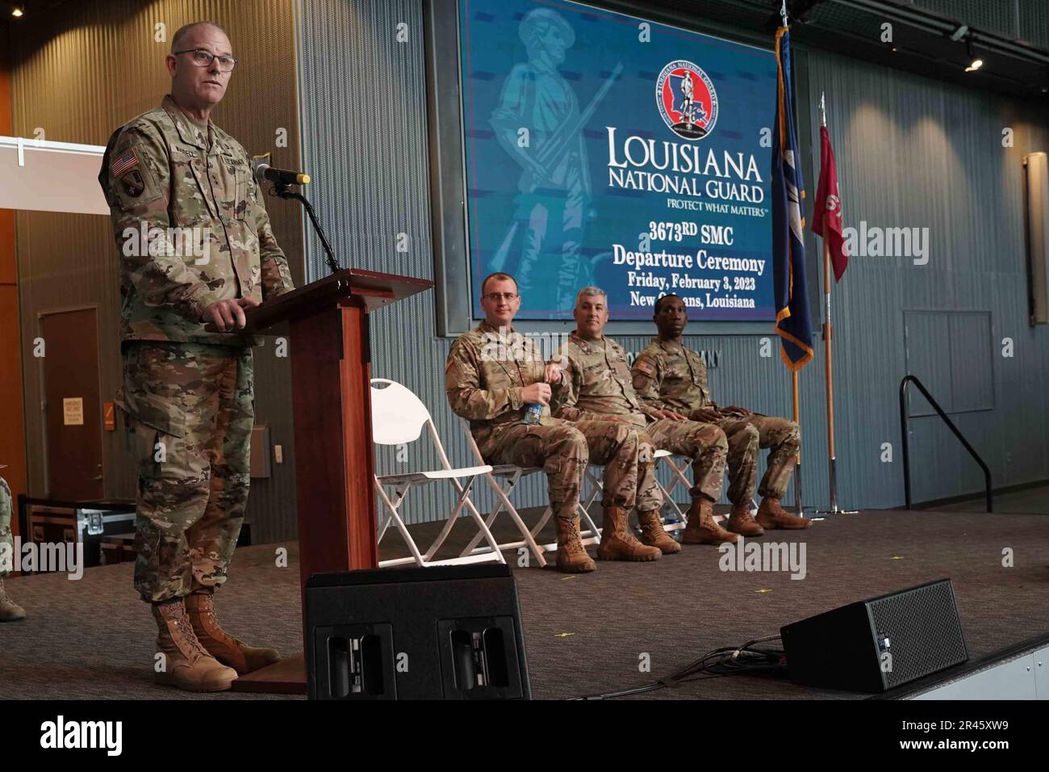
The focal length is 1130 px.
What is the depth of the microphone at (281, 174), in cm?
274.6
